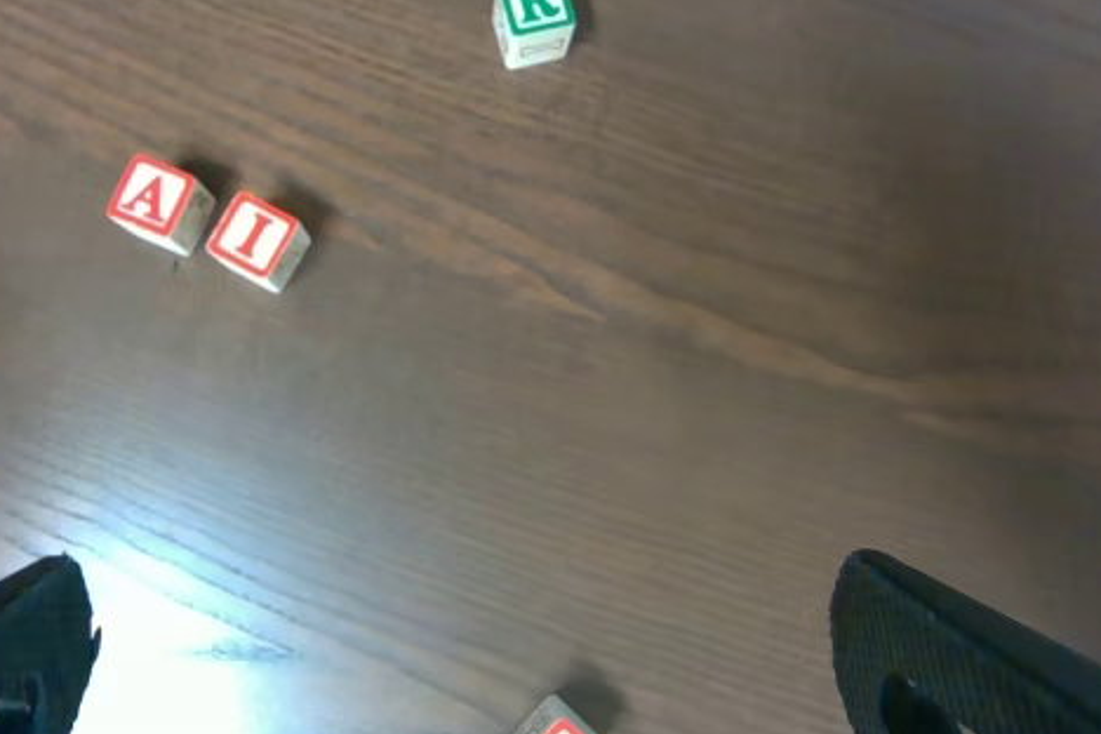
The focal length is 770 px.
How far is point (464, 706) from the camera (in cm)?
32.4
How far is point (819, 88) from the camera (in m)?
0.365
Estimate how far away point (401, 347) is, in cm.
34.6
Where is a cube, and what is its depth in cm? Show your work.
Pixel: (151, 196)
Opposite edges: (143, 240), (178, 171)
Span in pixels = √((178 - 143)² + (240 - 171)²) = 77 px
Actual span ≈ 3.3 cm
Distance from the camera = focal length × actual span / span in pixels = 770 × 3.3 / 77 = 33.0 cm
